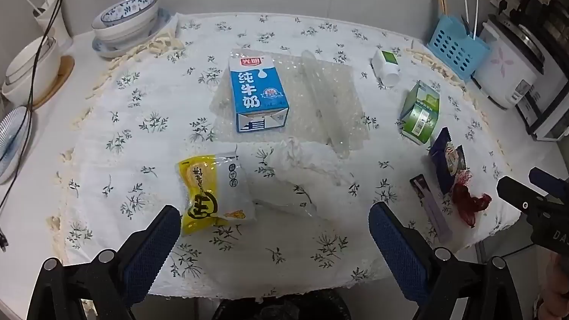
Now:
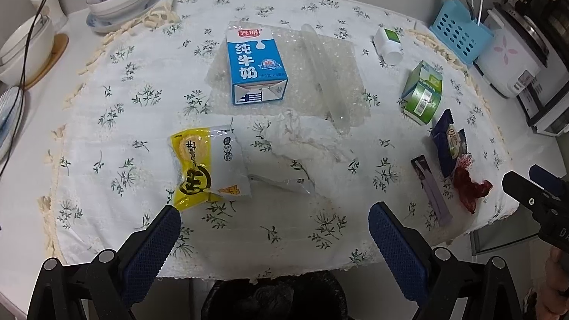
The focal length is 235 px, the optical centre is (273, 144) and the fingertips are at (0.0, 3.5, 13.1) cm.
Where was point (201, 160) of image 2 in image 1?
[208, 186]
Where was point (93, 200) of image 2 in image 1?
[103, 222]
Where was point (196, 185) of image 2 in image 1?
[203, 210]
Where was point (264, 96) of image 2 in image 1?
[267, 124]
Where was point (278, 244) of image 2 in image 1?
[282, 265]
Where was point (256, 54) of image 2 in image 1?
[258, 83]
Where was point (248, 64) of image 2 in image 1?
[251, 93]
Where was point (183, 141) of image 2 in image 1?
[190, 168]
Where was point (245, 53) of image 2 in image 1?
[247, 82]
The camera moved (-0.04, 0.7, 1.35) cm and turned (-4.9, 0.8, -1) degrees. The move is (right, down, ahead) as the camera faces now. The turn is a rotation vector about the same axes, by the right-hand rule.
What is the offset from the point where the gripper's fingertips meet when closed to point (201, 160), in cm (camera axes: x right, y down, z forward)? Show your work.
In image 1: (208, 186)
Lens distortion: small
Without the rotation = (208, 186) rotated by (4.9, -0.8, 1) degrees = (205, 164)
Disparity in x = 205 - 201 = 4 px, too small to triangulate
Estimated depth ≈ 25.2 cm
Right of the camera ≈ -8.0 cm
Down from the camera ≈ 1.8 cm
From the fingertips = (right, down, depth) - fingertips = (-8.0, 1.8, 25.2) - (0.0, 3.5, 13.1) = (-8.0, -1.7, 12.1) cm
Would the fingertips close on that exact spot? no
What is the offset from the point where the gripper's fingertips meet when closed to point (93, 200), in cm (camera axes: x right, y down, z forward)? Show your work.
In image 1: (103, 222)
Lens distortion: too large to triangulate
Estimated depth ≈ 21.2 cm
Right of the camera ≈ -21.5 cm
Down from the camera ≈ 6.7 cm
From the fingertips = (right, down, depth) - fingertips = (-21.5, 6.7, 21.2) - (0.0, 3.5, 13.1) = (-21.5, 3.2, 8.1) cm
Would the fingertips close on that exact spot? no
